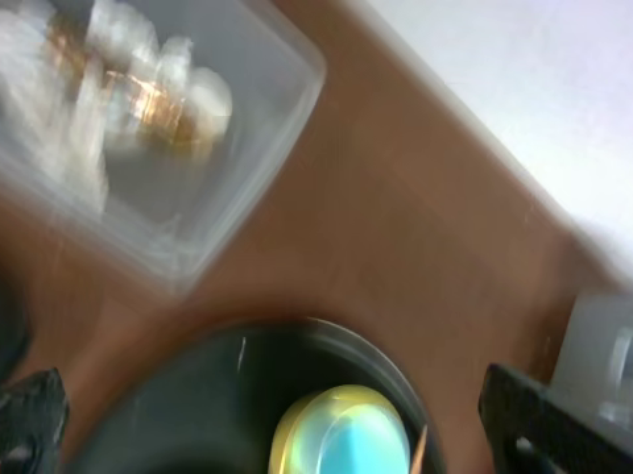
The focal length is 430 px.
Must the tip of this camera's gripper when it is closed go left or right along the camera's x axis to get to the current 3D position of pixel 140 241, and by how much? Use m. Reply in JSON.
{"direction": "left", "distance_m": 0.131}

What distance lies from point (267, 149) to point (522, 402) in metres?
0.355

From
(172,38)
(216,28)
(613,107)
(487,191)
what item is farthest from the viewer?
(487,191)

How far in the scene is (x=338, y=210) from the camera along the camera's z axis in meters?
0.438

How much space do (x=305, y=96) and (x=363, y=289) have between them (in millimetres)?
205

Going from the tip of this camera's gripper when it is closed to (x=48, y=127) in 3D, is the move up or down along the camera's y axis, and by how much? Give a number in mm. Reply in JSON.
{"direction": "up", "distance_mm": 115}

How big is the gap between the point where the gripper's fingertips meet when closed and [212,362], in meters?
0.272

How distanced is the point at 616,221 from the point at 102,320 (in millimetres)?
631

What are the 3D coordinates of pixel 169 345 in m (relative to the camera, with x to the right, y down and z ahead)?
(-0.119, 0.087, 0.334)

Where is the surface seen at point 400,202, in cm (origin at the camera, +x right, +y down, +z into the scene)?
(9.0, -3.8, 48.1)

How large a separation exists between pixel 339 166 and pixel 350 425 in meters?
0.251

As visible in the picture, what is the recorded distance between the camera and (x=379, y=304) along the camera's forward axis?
444 millimetres

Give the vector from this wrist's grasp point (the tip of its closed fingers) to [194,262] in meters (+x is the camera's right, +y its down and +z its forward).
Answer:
(-0.093, -0.013, 0.256)

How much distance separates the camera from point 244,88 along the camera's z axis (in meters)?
0.403

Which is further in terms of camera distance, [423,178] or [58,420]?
[423,178]

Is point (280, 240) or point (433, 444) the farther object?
point (433, 444)

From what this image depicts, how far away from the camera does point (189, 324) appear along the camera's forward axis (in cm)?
34.5

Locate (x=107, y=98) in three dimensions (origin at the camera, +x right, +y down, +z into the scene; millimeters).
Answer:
(-160, -107, 314)

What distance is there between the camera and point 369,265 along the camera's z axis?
446 mm

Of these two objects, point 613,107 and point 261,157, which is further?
point 613,107

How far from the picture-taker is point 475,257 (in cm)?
52.4

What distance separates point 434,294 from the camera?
1.584ft

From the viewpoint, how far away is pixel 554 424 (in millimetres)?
75

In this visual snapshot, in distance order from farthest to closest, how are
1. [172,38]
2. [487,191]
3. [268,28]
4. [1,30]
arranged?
[487,191] → [268,28] → [172,38] → [1,30]

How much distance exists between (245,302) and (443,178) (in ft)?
0.941

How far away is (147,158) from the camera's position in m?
0.340

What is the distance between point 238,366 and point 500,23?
1.402 feet
